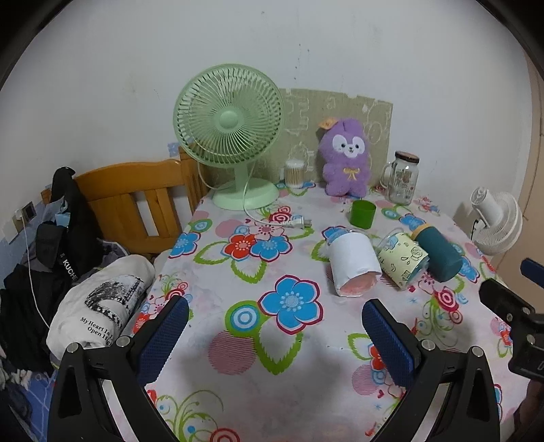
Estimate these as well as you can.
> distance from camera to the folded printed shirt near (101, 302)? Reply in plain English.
The z-distance from the camera to the folded printed shirt near (101, 302) is 32.7 centimetres.
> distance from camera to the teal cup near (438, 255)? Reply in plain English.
The z-distance from the camera to the teal cup near (438, 255) is 27.2 centimetres.
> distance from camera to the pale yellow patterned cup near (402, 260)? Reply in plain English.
The z-distance from the camera to the pale yellow patterned cup near (402, 260) is 25.4 centimetres.
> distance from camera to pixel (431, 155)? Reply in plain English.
The z-distance from the camera to pixel (431, 155) is 54.7 centimetres.
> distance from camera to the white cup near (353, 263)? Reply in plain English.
The z-distance from the camera to the white cup near (353, 263) is 24.9 centimetres.
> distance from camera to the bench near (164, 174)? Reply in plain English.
The z-distance from the camera to the bench near (164, 174) is 55.6 centimetres.
